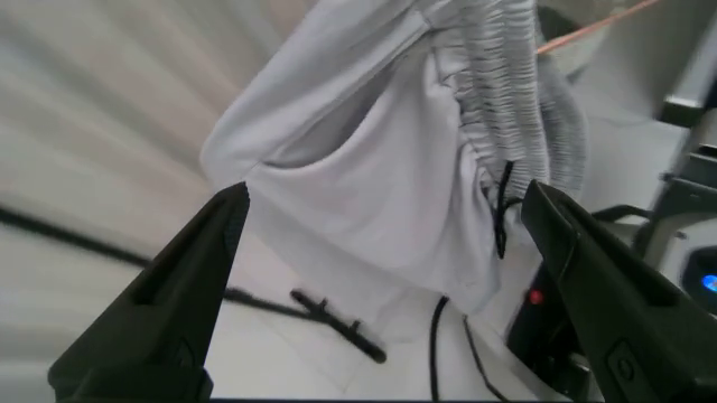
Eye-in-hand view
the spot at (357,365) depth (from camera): 1.171 m
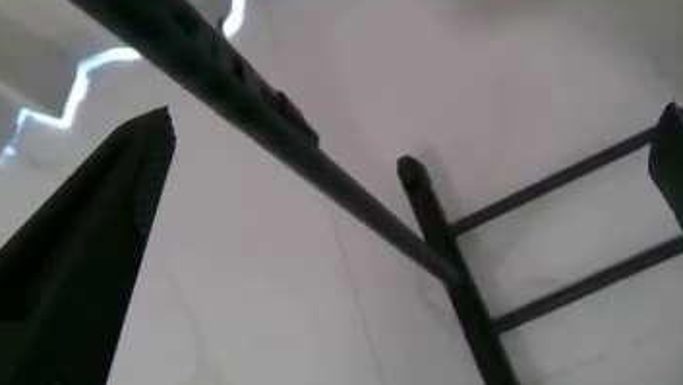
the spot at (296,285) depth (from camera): 0.976 m
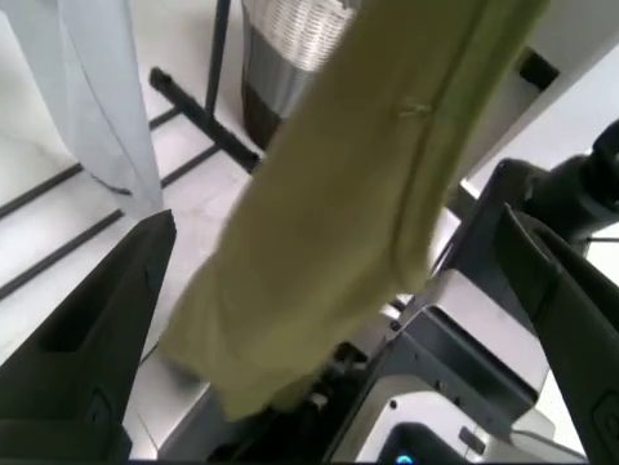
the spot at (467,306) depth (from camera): 0.418 m
